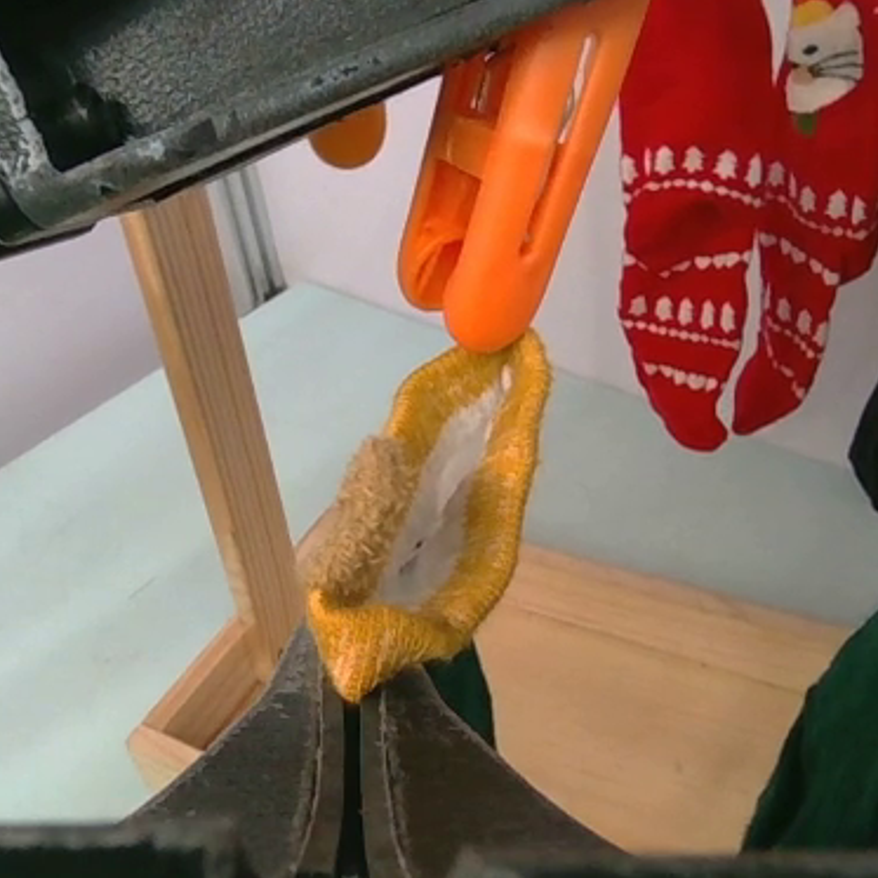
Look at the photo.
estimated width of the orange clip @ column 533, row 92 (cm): 2
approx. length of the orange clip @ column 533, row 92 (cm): 4
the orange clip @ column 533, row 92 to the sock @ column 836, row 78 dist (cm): 43
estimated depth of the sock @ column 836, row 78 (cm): 46
